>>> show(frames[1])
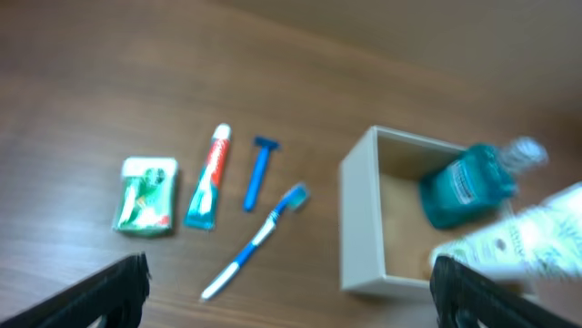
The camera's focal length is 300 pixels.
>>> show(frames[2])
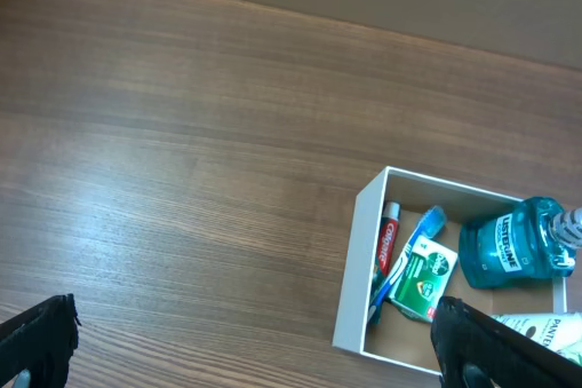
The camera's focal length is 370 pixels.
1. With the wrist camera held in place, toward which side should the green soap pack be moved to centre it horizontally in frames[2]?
Left
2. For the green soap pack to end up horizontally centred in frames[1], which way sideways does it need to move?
Right
